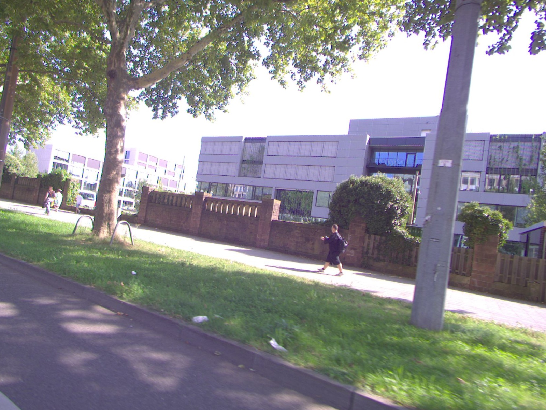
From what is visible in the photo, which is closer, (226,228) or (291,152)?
(226,228)

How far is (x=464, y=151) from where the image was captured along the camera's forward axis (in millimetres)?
6020

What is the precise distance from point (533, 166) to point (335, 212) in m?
37.7

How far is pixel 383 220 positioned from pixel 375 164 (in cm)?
3918

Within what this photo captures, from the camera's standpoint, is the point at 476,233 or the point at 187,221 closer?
the point at 476,233

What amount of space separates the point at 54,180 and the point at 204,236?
1708 cm

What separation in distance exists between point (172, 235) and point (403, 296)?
1235 cm

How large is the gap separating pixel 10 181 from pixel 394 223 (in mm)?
35318

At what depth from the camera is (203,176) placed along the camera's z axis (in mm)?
64444

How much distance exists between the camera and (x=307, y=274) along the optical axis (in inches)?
419

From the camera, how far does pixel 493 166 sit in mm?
42880

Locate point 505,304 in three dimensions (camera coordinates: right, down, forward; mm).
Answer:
(7007, 2893, 10502)

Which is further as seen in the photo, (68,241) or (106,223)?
(106,223)

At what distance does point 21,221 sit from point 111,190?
5.71 m

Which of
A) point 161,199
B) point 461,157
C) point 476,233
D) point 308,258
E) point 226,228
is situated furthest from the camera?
point 161,199

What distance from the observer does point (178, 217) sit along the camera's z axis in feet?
66.5

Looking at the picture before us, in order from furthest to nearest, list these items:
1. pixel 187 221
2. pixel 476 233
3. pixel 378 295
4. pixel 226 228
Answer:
pixel 187 221, pixel 226 228, pixel 476 233, pixel 378 295

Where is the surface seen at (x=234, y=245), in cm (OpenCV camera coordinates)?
(-199, 201, 1742)

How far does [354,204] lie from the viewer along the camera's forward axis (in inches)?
598

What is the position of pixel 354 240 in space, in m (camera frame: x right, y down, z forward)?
(3.59, 1.52, 15.04)

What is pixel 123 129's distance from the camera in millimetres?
10259

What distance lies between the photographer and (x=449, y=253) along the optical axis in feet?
19.3

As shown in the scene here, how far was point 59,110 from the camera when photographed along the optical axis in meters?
20.2
